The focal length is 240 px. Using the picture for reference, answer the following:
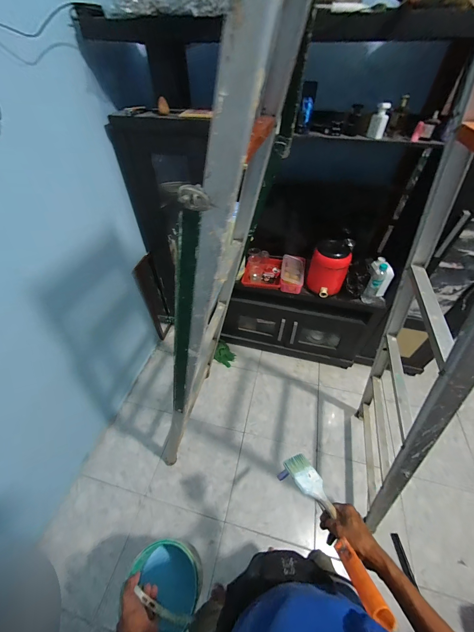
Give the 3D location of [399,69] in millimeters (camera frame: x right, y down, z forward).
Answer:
(691, -1049, 1039)

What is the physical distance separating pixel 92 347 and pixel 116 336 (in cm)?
15.6

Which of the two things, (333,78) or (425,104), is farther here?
(333,78)

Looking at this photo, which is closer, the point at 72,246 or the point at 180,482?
the point at 72,246

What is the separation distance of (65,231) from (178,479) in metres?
1.291

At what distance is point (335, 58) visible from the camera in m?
1.146

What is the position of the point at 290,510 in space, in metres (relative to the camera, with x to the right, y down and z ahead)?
(0.254, 0.918, 1.156)

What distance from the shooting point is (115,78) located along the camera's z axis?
1147mm

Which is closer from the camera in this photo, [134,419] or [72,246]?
[72,246]

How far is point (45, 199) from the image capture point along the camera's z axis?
0.925 meters

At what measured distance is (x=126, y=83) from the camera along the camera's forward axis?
3.875ft

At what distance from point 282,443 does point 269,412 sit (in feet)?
0.626

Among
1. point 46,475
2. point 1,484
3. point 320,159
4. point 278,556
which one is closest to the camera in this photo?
point 278,556

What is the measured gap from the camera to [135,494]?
1.223 m

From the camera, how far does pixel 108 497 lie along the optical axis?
3.976ft

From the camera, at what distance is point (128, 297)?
1441 millimetres

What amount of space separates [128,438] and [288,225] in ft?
5.930

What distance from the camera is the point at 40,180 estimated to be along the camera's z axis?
34.50 inches

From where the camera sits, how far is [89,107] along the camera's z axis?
3.208 feet

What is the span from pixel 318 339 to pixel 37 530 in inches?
65.13

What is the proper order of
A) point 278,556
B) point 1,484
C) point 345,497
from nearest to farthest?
point 278,556 < point 1,484 < point 345,497

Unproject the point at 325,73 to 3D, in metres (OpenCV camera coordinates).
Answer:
(0.438, -1.195, 1.204)

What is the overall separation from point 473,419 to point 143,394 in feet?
6.610
